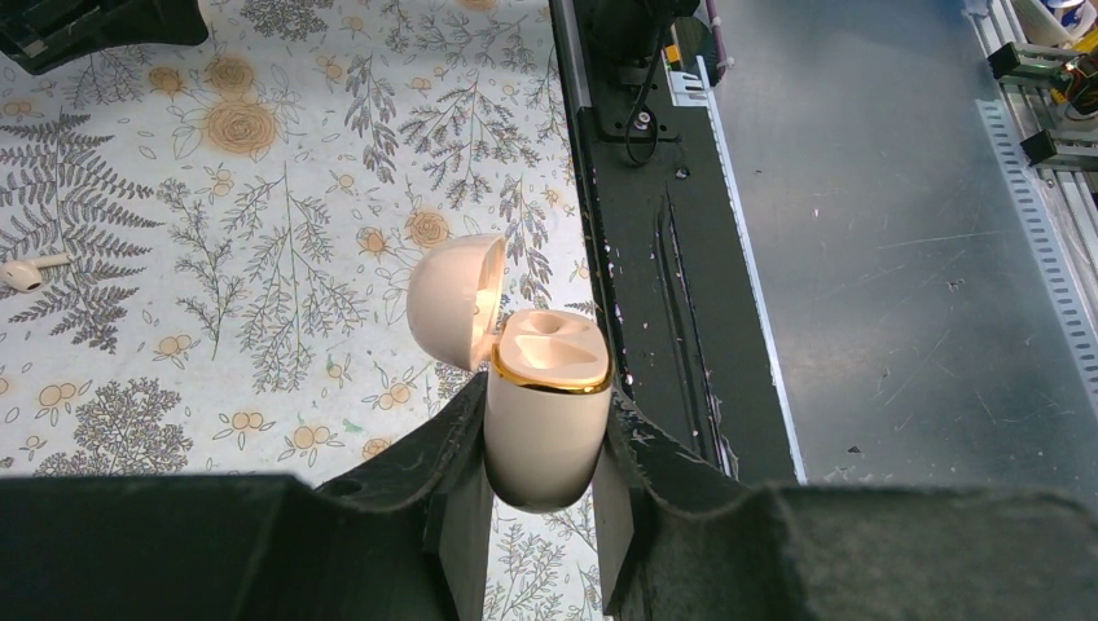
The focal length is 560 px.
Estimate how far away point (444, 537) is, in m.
0.068
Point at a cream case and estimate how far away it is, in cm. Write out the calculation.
Position in the image: (547, 410)
Endpoints: (457, 239), (587, 486)
Span in pixels = √((587 - 457)² + (486 - 239)²) = 279 px
Physical span ≈ 5.1 cm
Distance from the camera = focal length × physical span / span in pixels = 560 × 5.1 / 279 = 10.2 cm
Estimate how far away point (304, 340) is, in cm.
34.4
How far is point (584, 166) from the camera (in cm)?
44.2
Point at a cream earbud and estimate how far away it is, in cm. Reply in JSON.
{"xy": [21, 274], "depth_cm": 30.6}
